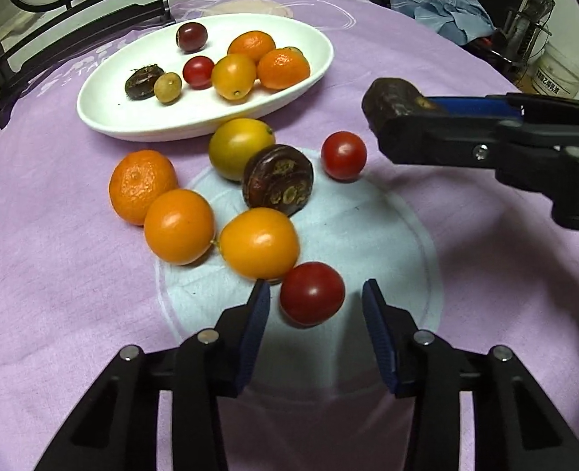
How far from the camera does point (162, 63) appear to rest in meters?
0.243

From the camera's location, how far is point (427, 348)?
0.068 metres

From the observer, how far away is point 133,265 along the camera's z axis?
139 mm

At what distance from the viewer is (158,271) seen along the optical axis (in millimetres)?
139

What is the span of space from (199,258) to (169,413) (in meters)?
0.085

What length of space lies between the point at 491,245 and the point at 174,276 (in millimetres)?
199

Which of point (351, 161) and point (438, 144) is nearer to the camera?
point (438, 144)

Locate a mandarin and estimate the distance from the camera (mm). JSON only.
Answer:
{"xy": [141, 185], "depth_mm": 132}

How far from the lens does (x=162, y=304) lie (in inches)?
5.12

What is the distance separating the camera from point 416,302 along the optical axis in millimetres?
133

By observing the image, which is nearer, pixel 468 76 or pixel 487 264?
pixel 487 264

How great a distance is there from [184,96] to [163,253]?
0.158 metres

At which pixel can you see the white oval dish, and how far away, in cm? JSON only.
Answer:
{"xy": [116, 112], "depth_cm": 19.6}

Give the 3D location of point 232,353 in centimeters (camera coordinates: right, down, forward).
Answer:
(-1.8, 3.5, 7.5)

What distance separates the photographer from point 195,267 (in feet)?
0.463

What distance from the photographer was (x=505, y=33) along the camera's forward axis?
0.596 m

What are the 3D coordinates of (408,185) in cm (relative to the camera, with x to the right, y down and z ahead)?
(8.1, -3.4, 17.2)

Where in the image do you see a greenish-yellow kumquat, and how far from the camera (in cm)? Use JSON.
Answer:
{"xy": [237, 147], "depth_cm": 14.3}

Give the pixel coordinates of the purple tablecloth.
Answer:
(48,289)

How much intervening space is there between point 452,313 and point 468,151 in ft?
0.319

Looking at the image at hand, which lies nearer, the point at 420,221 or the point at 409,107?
the point at 409,107
